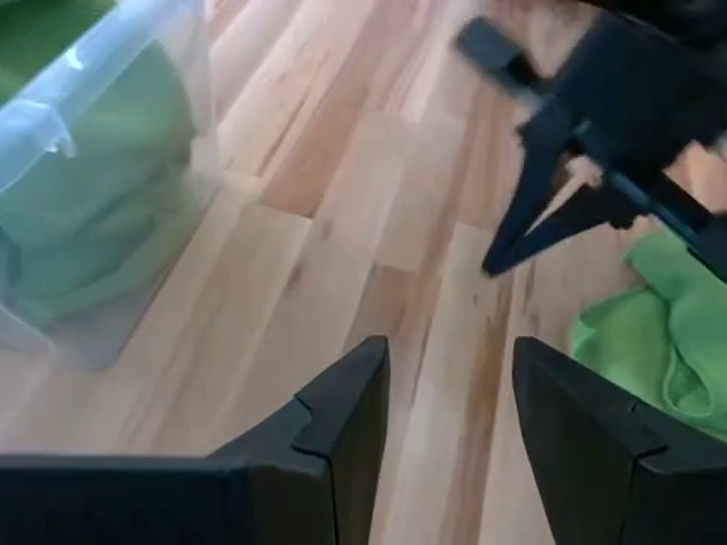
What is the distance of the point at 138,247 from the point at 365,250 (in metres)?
0.125

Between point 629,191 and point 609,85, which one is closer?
point 609,85

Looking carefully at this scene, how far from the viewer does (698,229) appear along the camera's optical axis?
7.68 inches

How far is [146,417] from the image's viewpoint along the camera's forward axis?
0.246m

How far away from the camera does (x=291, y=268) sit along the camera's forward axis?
0.298 m

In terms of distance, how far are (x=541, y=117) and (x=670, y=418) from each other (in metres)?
0.187

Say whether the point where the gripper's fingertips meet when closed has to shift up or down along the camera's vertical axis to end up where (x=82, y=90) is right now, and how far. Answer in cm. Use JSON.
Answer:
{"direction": "up", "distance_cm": 7.4}

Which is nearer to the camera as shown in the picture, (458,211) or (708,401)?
(708,401)

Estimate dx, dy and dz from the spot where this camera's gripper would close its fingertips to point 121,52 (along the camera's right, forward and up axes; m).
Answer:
(-0.099, 0.059, 0.091)

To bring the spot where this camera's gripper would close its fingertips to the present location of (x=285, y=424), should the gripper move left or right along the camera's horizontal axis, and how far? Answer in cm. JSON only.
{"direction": "left", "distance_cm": 3.1}

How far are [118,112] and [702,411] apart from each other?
313 millimetres

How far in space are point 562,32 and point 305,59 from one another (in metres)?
0.259

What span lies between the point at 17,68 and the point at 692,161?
1.456 feet

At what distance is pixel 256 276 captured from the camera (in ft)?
0.963

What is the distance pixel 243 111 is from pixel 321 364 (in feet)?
0.677

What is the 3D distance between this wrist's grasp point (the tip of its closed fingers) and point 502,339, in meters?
0.184

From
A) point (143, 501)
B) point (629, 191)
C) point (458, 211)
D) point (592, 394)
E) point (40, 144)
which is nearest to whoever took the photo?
point (143, 501)

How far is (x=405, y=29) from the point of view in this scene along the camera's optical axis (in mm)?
445

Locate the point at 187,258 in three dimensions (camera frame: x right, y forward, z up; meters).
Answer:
(-0.102, 0.297, 0.008)

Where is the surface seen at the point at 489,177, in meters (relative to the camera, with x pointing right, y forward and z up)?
(0.093, 0.352, 0.069)

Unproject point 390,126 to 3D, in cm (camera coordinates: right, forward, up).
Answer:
(2.1, 37.3, 11.1)

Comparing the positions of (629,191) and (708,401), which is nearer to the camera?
(629,191)

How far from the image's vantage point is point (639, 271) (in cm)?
30.6

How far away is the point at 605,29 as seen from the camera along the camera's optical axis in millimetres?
168

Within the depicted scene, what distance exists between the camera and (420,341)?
27.7 centimetres

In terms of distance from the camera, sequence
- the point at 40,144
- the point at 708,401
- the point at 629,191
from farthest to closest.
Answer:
1. the point at 708,401
2. the point at 629,191
3. the point at 40,144

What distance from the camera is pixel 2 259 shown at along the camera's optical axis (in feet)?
0.619
